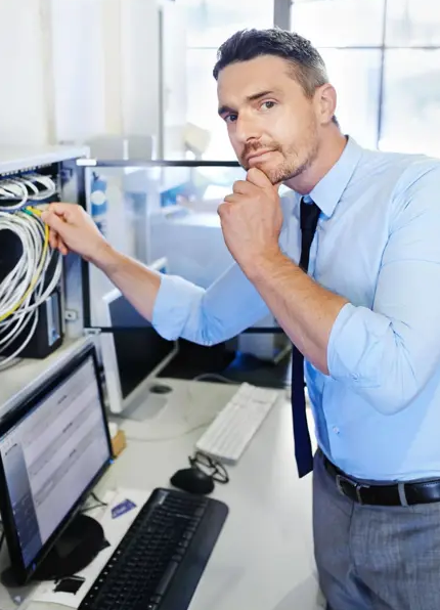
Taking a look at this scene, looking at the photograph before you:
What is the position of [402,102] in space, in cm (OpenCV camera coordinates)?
(107, -119, 387)

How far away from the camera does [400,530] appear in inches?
40.5

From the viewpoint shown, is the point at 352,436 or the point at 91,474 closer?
the point at 352,436

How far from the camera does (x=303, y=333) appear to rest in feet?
2.79

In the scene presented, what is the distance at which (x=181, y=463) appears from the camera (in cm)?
164

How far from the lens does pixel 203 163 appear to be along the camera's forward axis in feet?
5.09

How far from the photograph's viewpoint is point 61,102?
1.86 m

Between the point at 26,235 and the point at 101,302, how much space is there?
1.60ft

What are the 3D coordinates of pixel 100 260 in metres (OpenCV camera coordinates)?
(-0.23, -0.09, 1.28)

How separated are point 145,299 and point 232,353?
2.88 feet

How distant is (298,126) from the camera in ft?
3.32

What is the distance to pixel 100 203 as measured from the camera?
4.78 feet

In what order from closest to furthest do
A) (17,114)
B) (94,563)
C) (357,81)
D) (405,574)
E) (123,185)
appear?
1. (405,574)
2. (94,563)
3. (17,114)
4. (123,185)
5. (357,81)

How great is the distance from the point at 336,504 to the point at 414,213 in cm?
53

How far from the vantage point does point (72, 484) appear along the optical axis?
4.41ft

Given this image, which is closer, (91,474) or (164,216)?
(91,474)

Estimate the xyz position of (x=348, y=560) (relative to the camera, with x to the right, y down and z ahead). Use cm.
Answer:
(21, 42, 110)

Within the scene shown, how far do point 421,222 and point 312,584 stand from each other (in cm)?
73

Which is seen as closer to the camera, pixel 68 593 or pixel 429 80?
pixel 68 593

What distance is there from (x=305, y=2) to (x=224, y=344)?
2.32 metres

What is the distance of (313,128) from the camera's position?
3.40 feet

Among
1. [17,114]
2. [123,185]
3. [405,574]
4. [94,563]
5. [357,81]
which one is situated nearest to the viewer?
[405,574]

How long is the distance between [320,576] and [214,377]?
1.05 metres
